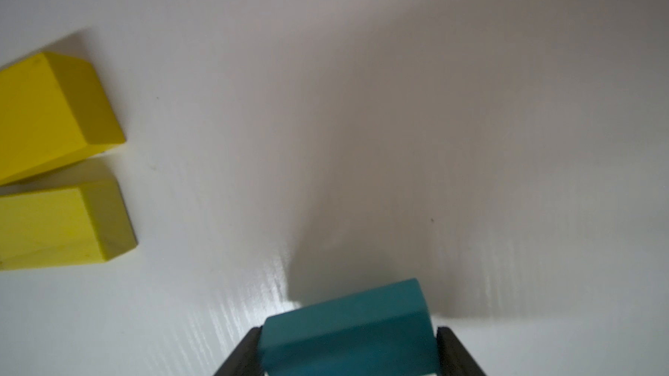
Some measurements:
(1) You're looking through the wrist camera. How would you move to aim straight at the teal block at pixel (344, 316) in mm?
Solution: 1 to the left and 16 up
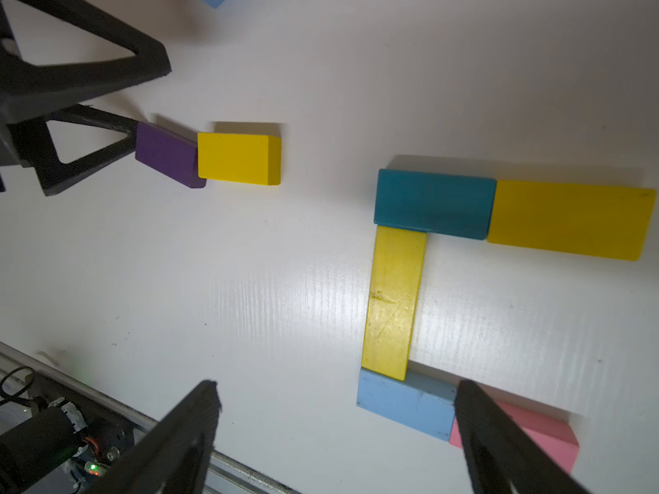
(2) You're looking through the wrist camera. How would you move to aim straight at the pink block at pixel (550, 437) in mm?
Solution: 117 to the right and 67 down
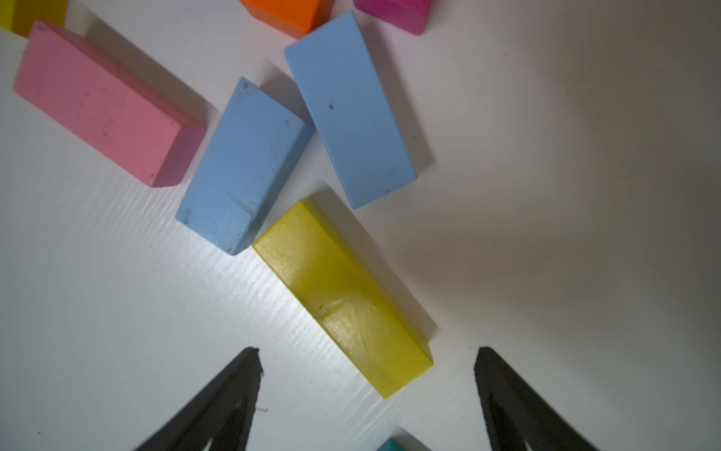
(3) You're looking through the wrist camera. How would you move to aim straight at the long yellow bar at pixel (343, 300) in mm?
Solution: 9 to the left and 10 up
